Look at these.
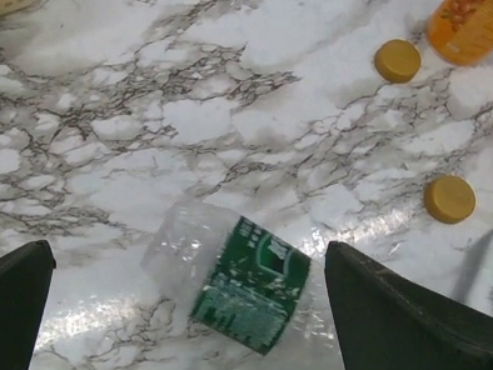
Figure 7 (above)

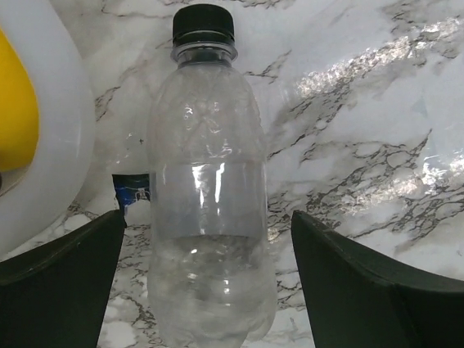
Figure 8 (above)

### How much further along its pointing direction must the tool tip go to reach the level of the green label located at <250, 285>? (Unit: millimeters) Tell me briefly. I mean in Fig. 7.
Roughly 60 mm.

